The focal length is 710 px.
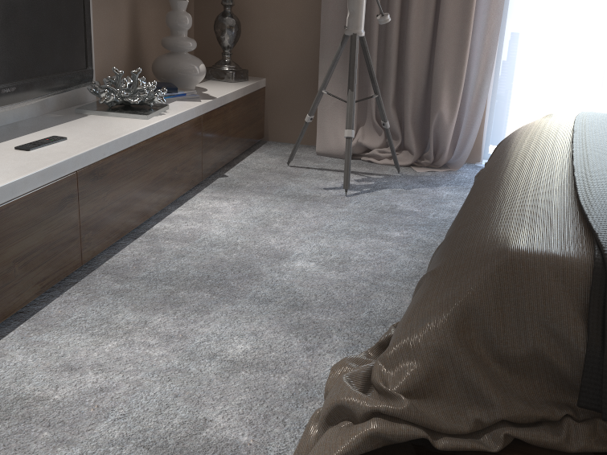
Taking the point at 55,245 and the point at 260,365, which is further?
the point at 55,245

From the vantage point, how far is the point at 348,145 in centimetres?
343

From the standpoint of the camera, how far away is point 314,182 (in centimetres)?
365

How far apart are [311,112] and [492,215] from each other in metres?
2.46

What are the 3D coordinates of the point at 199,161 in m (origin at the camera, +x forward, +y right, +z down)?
(3.41, -0.48, -0.31)

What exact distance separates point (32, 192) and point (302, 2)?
2.58m

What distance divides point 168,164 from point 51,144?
0.67 m

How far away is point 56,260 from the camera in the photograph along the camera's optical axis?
225cm

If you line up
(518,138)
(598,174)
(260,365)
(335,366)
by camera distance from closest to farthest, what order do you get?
(335,366) < (598,174) < (260,365) < (518,138)

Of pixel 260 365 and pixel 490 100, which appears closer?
pixel 260 365

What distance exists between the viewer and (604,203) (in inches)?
50.2

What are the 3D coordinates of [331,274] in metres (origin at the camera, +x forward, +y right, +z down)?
(2.48, 0.10, 0.16)

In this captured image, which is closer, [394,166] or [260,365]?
[260,365]

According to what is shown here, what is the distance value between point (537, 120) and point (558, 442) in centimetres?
170

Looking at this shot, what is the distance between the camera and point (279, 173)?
12.4ft

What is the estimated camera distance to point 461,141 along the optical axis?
13.5 ft

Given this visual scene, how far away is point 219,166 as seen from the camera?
3.70 metres

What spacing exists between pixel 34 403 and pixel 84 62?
1.55 meters

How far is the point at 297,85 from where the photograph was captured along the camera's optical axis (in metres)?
4.39

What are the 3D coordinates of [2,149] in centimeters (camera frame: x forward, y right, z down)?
(230, -91, -24)

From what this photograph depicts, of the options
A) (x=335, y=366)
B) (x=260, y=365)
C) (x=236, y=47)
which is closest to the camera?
(x=335, y=366)

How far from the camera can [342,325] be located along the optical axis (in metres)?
2.11

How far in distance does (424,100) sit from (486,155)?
1.80ft
